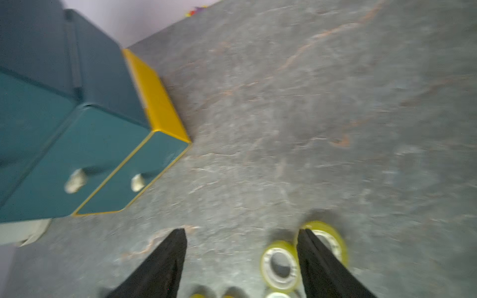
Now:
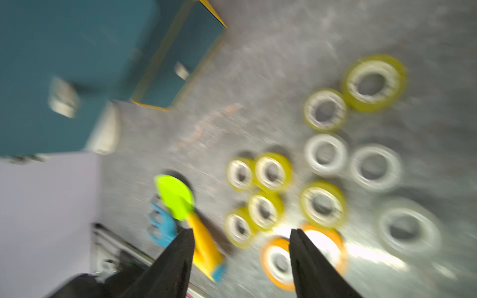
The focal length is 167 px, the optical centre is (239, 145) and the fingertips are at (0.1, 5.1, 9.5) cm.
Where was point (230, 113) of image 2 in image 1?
[188, 234]
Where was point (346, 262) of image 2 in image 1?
out of view
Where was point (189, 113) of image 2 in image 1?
[143, 221]
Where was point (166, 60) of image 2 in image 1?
[118, 174]
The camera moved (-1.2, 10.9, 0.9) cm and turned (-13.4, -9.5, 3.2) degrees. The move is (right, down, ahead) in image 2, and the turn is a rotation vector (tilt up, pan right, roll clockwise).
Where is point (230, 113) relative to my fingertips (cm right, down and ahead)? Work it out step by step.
Match in image 1: (188, 234)
Lens distortion: small, but non-square pixels can throw off triangulation
Estimated depth: about 26.0 cm
Right of the camera: about -1.3 cm
Down from the camera: about -4.5 cm
From the fingertips = (right, down, depth) - fingertips = (-1.3, -4.5, 26.0) - (0.1, 5.1, 9.5) = (-1.4, -9.6, 16.5) cm
Would the fingertips close on that exact spot? no
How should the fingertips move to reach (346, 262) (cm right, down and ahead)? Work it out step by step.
Match in image 1: out of view, so can't triangulate
Estimated depth: about 18.1 cm
Right of the camera: about 11.6 cm
Down from the camera: about 11.9 cm
From the fingertips = (right, down, depth) - fingertips = (11.6, 11.9, 18.1) - (0.1, 5.1, 9.5) = (11.5, 6.8, 8.6) cm
Would the fingertips close on that exact spot? no
